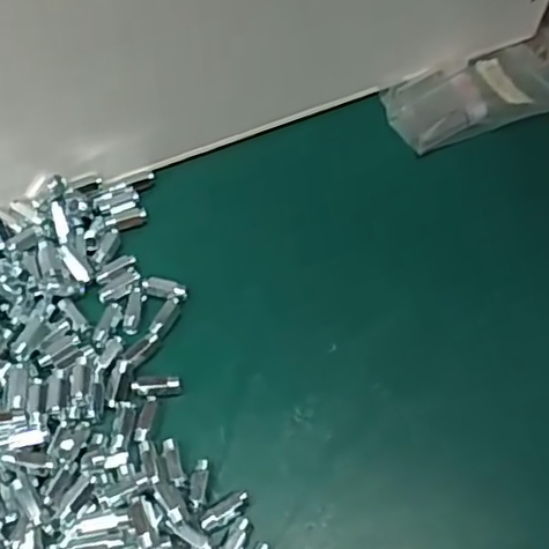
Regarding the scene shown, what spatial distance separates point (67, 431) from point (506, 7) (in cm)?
41.8

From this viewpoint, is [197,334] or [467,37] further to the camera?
[467,37]

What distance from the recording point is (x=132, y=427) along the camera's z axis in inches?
15.10

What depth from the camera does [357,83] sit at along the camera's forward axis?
0.529 meters

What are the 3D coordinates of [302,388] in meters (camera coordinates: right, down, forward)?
(0.015, 0.067, 0.419)

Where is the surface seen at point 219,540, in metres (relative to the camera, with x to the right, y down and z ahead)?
(-0.028, 0.137, 0.357)

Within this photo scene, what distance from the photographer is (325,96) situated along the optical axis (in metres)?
0.524

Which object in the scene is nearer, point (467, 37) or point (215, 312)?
point (215, 312)

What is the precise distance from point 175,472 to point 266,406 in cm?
6.7

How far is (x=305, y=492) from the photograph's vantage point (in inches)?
14.93

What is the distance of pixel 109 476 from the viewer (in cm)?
36.6

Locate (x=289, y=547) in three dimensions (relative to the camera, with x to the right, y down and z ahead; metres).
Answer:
(0.008, 0.140, 0.360)

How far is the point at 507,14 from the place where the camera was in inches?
21.82

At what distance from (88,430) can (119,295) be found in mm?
90

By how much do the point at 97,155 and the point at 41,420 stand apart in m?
0.193

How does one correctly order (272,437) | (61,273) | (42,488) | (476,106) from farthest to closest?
1. (476,106)
2. (61,273)
3. (272,437)
4. (42,488)

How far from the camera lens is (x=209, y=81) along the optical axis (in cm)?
49.7

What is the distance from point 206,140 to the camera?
50.9 centimetres

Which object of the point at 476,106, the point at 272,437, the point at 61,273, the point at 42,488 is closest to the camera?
the point at 42,488

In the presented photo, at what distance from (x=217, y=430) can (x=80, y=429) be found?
77 millimetres

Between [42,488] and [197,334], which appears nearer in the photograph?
[42,488]

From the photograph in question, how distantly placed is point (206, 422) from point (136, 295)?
9.1 centimetres

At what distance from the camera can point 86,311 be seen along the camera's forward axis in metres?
0.427
